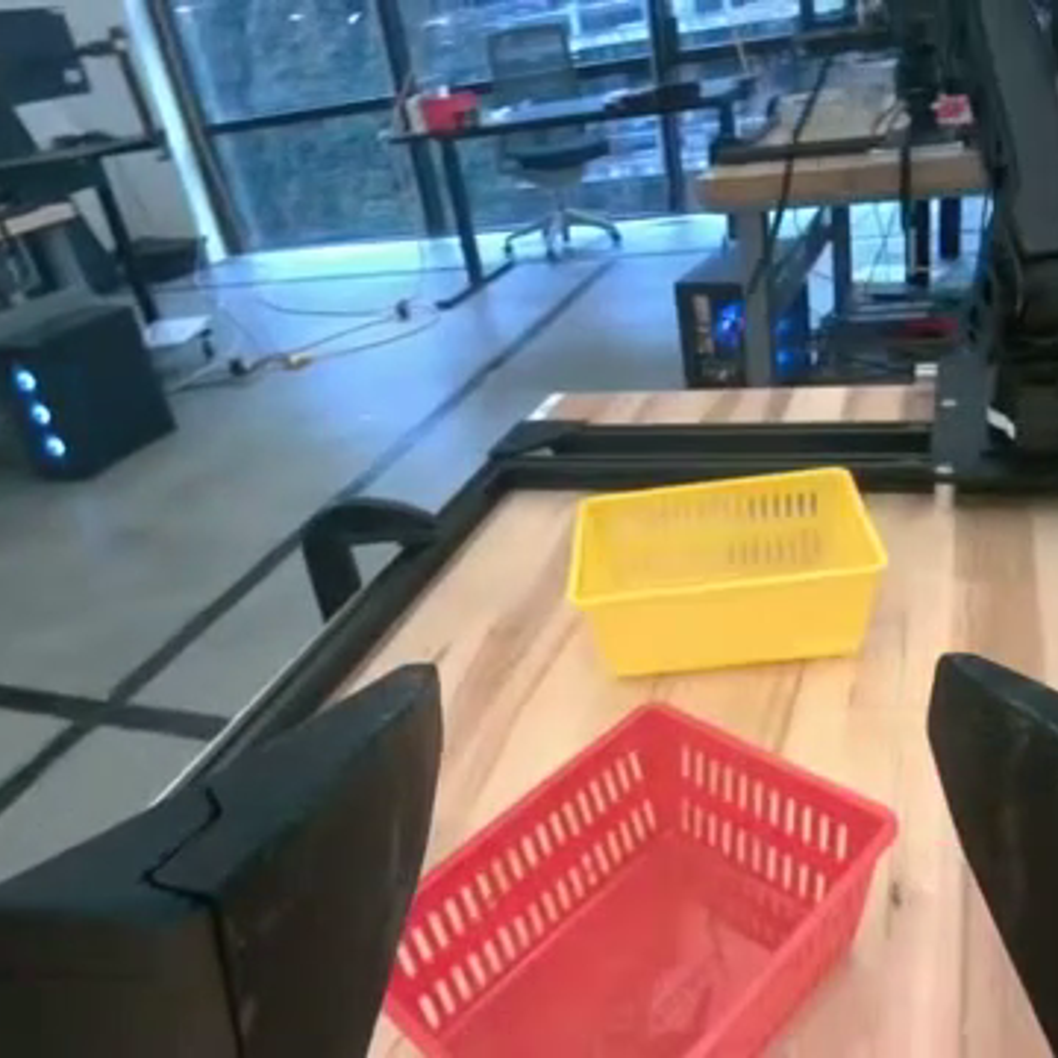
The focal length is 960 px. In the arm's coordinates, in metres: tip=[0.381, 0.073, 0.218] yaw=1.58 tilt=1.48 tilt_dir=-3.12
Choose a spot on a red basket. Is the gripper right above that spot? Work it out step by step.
Red basket: at (636, 880)
Going straight down, the gripper lands: below the picture
Gap right in the picture ≈ -0.032 m
Gap up in the picture ≈ 0.191 m
Picture right, in the arm's axes = (cos(yaw), sin(yaw)) = (cos(1.58), sin(1.58)) = (-0.009, 1.000)
Picture up, in the arm's axes = (-sin(yaw), cos(yaw)) = (-1.000, -0.009)
Move = gap right × picture right + gap up × picture up = -0.032 × (-0.009, 1.000) + 0.191 × (-1.000, -0.009) = (-0.191, -0.034) m
Goal = tip + move = (0.381, 0.073) + (-0.191, -0.034) = (0.190, 0.039) m
Length of the move = √((-0.191)² + (-0.034)²) = 0.194 m
Lined up (within 0.02 m)? 0.194 ≥ 0.02, so no
